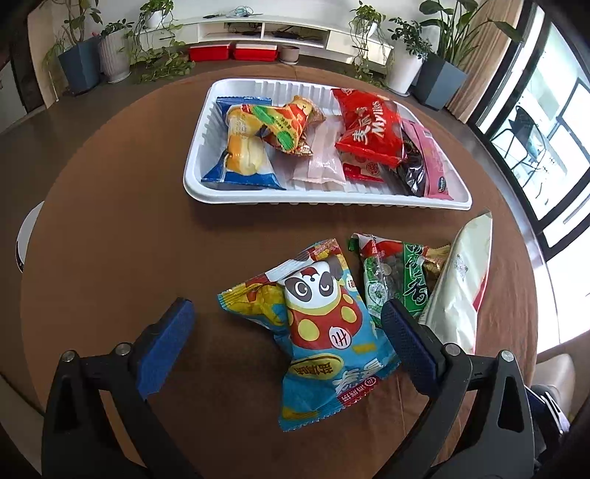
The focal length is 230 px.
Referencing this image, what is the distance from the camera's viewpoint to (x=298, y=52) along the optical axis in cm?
157.1

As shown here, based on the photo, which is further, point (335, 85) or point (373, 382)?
point (335, 85)

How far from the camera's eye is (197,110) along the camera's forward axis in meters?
0.246

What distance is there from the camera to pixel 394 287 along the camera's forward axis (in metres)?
0.146

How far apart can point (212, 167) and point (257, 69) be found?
0.293 meters

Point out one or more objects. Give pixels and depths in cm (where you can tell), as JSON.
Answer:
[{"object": "blue-wrapped bun", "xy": [240, 151], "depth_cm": 15.9}, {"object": "round table", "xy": [110, 228], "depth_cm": 15.5}, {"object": "pale pink sachet", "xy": [320, 158], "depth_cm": 19.1}, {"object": "white ribbed tray", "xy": [207, 155], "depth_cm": 16.7}, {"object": "white low shelf", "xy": [273, 29]}, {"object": "red bag", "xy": [368, 129], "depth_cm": 17.9}]

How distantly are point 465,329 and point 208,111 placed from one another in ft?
0.879

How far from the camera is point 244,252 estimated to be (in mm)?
165

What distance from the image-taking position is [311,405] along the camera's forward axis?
0.094 meters

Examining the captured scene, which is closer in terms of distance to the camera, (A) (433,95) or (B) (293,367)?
(B) (293,367)

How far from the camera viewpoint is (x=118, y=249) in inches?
5.84

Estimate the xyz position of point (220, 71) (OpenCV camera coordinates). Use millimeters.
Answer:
(-120, -293, 315)

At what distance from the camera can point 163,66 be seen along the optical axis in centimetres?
121.2

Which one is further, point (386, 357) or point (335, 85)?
point (335, 85)

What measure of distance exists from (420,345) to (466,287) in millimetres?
102

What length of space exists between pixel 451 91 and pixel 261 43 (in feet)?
5.889

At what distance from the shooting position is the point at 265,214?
183mm

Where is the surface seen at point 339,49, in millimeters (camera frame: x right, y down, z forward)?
(404, -1467, 1317)
